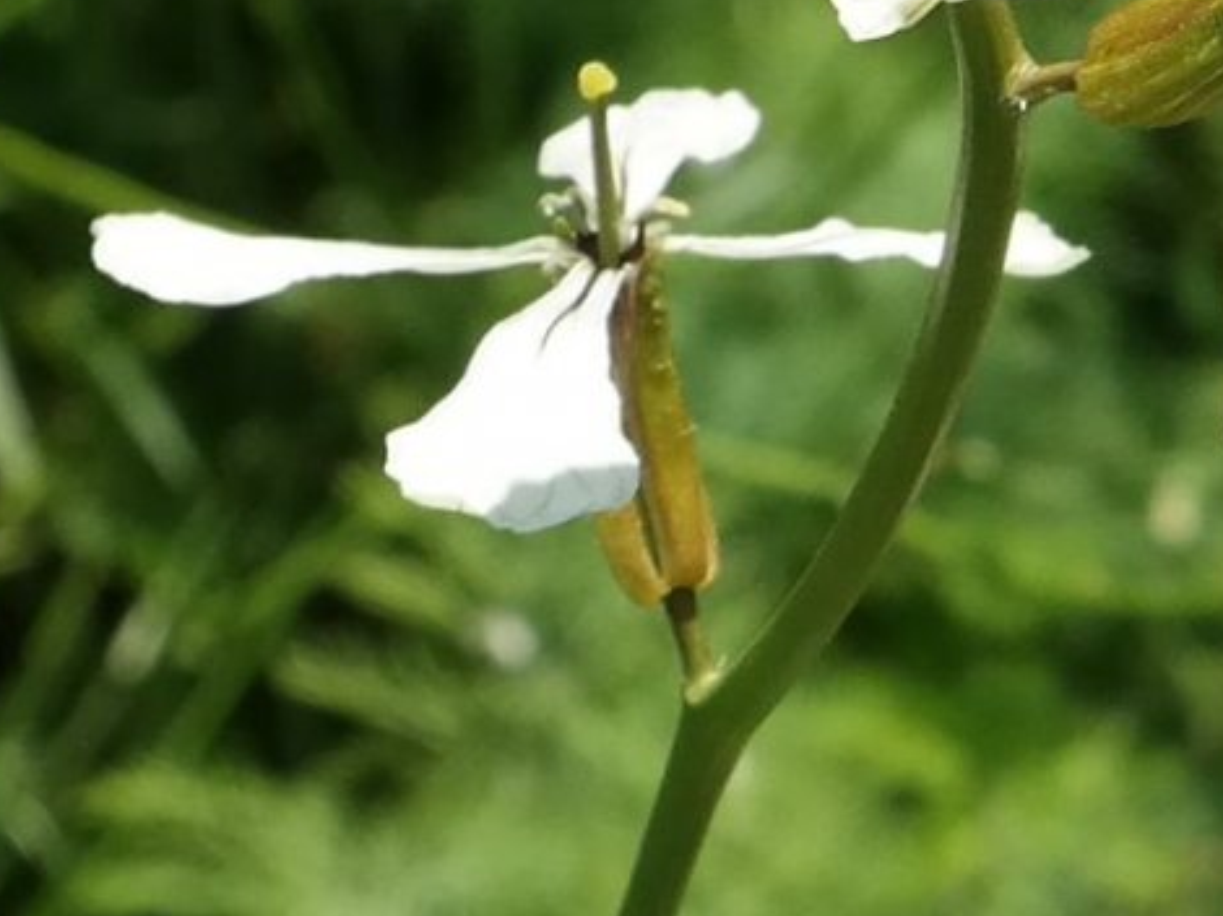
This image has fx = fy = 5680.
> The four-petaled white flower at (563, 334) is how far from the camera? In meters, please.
0.179 m.
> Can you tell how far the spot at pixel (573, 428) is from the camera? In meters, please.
0.172 m.
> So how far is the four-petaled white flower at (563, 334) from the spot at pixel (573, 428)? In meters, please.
0.008 m.
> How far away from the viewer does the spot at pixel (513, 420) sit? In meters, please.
0.172 m.
